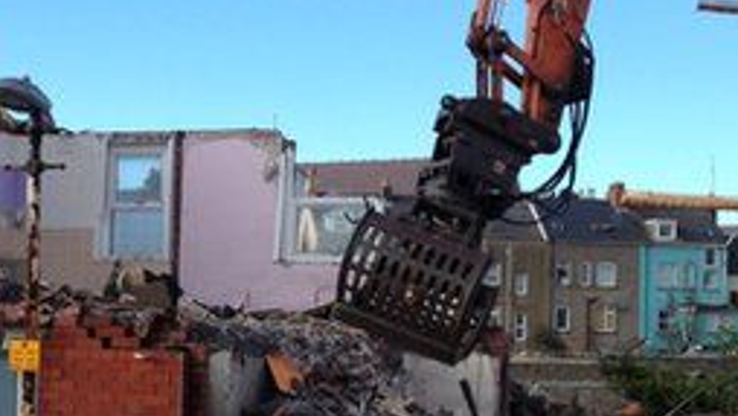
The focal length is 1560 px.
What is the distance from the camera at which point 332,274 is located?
16856 millimetres

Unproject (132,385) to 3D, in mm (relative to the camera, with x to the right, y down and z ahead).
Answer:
(-1726, 1292, 11291)

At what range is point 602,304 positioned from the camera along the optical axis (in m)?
72.5

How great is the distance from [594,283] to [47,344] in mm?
62440

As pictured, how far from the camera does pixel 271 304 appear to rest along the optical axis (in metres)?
17.0

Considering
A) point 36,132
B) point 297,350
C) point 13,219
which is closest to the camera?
point 36,132

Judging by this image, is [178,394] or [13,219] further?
[13,219]

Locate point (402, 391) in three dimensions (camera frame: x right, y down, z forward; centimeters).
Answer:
(32, 179, 1518)

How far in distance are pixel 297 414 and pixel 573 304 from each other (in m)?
60.4

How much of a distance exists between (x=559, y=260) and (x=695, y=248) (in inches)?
281

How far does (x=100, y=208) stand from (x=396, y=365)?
3883 millimetres

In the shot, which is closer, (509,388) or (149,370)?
(149,370)

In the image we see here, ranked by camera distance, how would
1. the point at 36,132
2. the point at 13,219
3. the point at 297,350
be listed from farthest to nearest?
the point at 13,219 → the point at 297,350 → the point at 36,132

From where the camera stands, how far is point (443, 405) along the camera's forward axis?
1699cm

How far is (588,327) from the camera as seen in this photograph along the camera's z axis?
236 feet

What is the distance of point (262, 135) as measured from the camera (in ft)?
55.1

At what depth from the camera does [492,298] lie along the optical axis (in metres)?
8.03

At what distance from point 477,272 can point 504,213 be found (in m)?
0.73

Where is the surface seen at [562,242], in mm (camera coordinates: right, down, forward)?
(8852, 1620, 72014)

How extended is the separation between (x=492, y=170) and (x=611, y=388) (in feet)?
89.8

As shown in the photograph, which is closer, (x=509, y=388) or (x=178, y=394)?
(x=178, y=394)

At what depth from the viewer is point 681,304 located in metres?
73.3

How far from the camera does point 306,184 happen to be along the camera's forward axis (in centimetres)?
1755
